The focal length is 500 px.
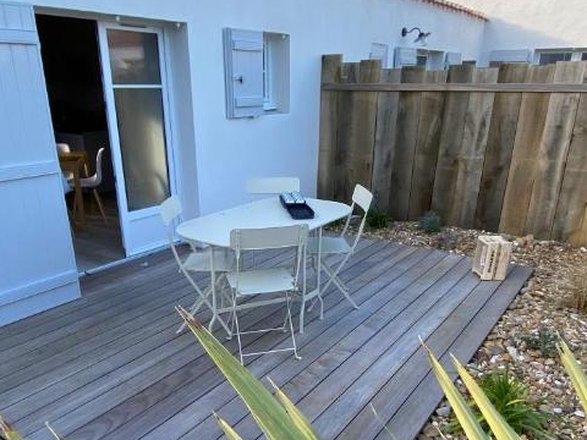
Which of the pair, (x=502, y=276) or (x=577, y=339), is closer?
(x=577, y=339)

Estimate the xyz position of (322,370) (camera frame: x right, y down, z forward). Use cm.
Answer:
(17, 91, 291)

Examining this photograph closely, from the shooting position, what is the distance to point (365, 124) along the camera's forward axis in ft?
20.5

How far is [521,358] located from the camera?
3.07 meters

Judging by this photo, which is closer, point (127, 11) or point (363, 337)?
point (363, 337)

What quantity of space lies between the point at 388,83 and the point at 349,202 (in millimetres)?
1473

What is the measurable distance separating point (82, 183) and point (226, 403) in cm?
381

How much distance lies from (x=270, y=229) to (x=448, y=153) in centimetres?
360

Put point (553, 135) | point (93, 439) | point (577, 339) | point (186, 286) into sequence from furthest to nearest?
point (553, 135), point (186, 286), point (577, 339), point (93, 439)

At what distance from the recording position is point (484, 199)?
222 inches

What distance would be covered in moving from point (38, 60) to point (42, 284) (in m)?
1.55

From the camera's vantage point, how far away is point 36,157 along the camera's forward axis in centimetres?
355

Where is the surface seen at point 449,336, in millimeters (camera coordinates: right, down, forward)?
(1043, 801, 3321)

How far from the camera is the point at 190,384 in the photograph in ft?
9.01

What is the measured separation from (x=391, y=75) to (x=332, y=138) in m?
1.03

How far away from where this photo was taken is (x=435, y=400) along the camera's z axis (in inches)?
103

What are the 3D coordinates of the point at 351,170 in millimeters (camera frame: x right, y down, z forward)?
(717, -570, 6444)

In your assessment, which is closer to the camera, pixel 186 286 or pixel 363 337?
pixel 363 337

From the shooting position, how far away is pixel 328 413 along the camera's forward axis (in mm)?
2507

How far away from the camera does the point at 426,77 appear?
5776 millimetres

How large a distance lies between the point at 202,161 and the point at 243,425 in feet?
9.96

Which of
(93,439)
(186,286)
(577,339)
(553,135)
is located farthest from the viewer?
(553,135)

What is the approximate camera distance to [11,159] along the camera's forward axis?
3405mm
